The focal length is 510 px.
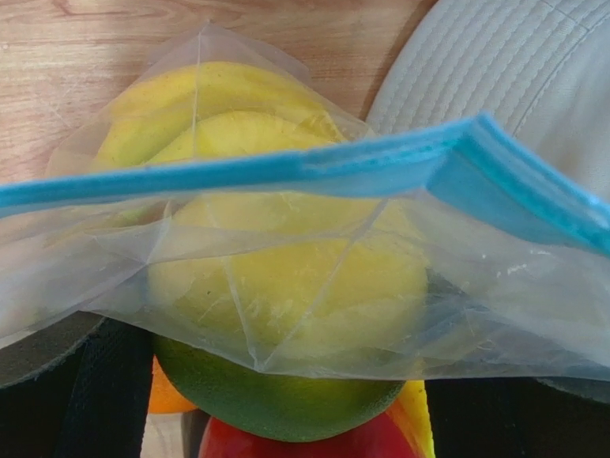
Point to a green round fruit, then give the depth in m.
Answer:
[280,394], 0.110 m

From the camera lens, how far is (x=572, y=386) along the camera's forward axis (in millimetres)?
69

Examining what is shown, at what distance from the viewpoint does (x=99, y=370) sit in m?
0.093

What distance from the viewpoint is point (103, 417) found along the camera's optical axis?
0.095 m

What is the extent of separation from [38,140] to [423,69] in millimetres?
158

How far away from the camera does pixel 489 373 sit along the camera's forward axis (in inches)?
3.22

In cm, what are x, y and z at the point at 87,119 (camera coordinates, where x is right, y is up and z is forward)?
(-8.6, 4.3, 19.9)

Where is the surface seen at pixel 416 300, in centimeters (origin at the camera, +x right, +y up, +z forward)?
(2.5, -1.6, 11.8)

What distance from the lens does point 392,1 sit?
8.34 inches

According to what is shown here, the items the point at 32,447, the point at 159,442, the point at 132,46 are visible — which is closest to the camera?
the point at 32,447

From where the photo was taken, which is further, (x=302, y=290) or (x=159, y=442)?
(x=159, y=442)

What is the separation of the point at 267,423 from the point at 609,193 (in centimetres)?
13.2

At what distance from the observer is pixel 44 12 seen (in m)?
0.183

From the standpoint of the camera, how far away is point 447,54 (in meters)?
0.205

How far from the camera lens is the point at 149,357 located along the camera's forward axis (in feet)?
0.396

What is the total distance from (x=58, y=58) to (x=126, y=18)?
0.098ft

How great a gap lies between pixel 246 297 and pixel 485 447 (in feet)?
0.177

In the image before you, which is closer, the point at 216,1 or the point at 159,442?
the point at 216,1
